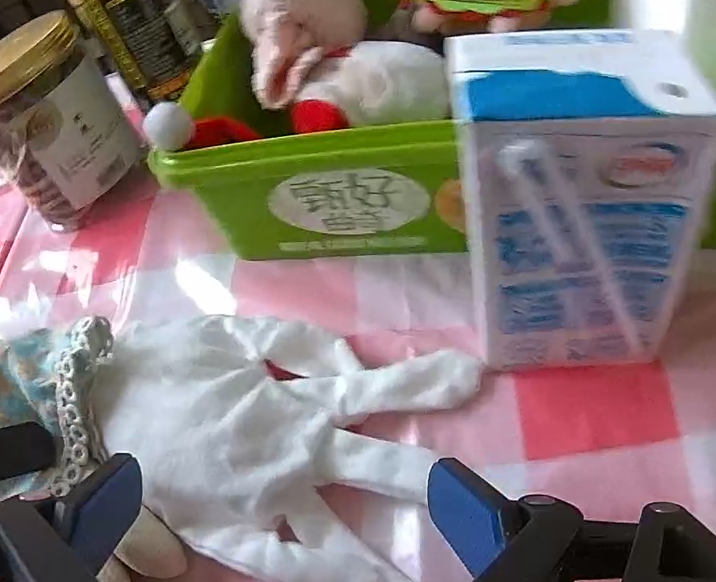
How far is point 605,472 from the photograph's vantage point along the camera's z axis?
16.5 centimetres

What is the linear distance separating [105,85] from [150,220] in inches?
3.33

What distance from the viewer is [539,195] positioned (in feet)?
0.43

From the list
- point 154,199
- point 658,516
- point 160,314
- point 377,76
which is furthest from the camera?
point 154,199

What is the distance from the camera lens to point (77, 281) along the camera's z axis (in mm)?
279

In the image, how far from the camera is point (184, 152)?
0.20 meters

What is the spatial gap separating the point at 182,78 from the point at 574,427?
255mm

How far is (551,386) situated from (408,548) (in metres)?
0.07

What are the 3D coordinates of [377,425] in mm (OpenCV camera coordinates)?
(7, 45, 192)

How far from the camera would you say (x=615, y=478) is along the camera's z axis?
16.3 centimetres

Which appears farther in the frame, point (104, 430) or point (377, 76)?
point (377, 76)

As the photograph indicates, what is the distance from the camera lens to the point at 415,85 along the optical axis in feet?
0.72

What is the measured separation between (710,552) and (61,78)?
0.31 m

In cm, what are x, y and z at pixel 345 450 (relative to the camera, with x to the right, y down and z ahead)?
(-0.3, 5.0, 17.9)

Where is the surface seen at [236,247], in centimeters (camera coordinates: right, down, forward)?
(-5.2, -1.9, 24.7)

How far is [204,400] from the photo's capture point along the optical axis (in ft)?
0.59

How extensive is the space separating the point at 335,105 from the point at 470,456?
0.14m

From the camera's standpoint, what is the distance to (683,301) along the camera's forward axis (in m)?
0.19

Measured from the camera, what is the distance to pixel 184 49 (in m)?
0.28

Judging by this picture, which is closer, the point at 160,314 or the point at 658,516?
the point at 658,516

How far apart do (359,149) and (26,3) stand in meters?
1.63

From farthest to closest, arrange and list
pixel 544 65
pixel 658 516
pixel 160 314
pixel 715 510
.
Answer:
pixel 160 314, pixel 715 510, pixel 544 65, pixel 658 516
